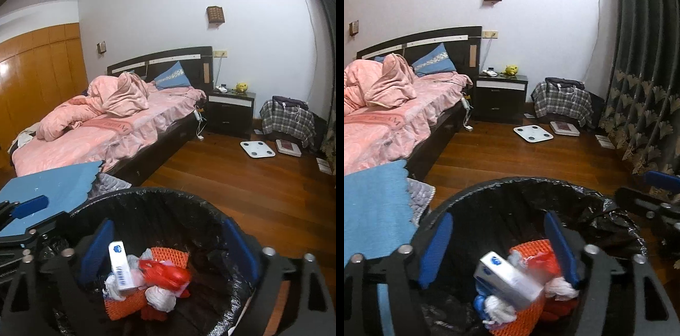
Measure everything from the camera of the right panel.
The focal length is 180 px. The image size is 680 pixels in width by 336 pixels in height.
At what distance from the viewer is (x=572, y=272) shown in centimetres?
6.8

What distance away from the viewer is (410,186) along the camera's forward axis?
14.93 inches

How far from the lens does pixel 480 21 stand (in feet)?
4.729

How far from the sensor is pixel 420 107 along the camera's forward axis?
2.943 ft

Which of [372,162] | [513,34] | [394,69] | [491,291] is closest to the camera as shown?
[491,291]

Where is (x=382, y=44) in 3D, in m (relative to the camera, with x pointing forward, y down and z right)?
(1.447, -1.668, -1.659)

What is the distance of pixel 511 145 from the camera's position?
1.443 m

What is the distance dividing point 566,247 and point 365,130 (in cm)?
85.4

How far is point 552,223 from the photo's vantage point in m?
0.111

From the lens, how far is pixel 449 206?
252mm

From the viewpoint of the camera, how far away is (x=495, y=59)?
170.5cm

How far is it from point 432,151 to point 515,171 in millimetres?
562

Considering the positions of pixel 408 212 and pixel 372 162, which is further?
pixel 372 162

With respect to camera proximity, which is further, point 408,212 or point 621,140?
point 621,140

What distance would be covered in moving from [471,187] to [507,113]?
4.989 feet

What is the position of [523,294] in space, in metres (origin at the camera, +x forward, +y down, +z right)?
(0.209, 0.181, 0.019)

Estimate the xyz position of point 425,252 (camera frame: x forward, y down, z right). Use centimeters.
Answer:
(7.2, 4.1, -4.1)

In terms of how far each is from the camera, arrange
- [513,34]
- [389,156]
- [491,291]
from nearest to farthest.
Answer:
[491,291], [389,156], [513,34]

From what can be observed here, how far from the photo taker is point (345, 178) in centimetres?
27.1

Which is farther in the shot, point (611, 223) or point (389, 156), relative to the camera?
point (389, 156)

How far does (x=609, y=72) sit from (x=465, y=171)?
1.926 m

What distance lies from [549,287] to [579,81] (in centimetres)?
207.0

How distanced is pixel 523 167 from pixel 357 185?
1040 mm
